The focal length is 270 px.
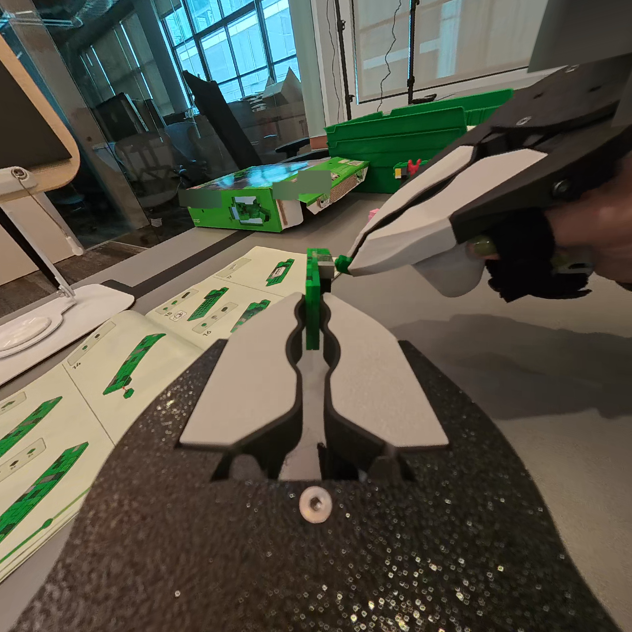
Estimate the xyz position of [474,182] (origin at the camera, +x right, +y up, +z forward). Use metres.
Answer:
(0.071, 0.059, 0.122)

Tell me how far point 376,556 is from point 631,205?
0.17 metres

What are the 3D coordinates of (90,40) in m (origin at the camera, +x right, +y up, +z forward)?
(-3.375, 4.107, 4.009)

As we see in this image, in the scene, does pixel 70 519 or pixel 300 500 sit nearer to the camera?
pixel 300 500

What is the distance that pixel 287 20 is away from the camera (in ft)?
12.08

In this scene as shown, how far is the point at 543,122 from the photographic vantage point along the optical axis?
0.12 m

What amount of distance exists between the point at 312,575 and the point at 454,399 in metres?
0.05

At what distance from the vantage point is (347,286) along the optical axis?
12.28 inches

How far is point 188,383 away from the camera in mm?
78

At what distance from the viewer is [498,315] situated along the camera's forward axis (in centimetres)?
23.5

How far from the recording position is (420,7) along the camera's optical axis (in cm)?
299.0

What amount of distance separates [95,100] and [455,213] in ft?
19.23

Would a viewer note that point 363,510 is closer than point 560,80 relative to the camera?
Yes

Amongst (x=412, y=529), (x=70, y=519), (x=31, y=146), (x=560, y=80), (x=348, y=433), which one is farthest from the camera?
(x=31, y=146)

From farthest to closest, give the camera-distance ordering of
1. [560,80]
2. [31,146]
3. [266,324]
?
1. [31,146]
2. [560,80]
3. [266,324]

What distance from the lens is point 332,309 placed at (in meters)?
0.11

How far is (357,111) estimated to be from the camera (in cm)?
385.6

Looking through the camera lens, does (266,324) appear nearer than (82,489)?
Yes

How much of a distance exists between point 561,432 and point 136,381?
11.70 inches

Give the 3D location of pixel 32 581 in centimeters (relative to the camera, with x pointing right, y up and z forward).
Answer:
(-14.7, -13.7, 14.0)

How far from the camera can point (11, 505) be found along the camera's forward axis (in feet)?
0.56

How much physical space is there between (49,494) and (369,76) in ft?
15.85

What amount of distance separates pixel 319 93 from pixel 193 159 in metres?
1.96
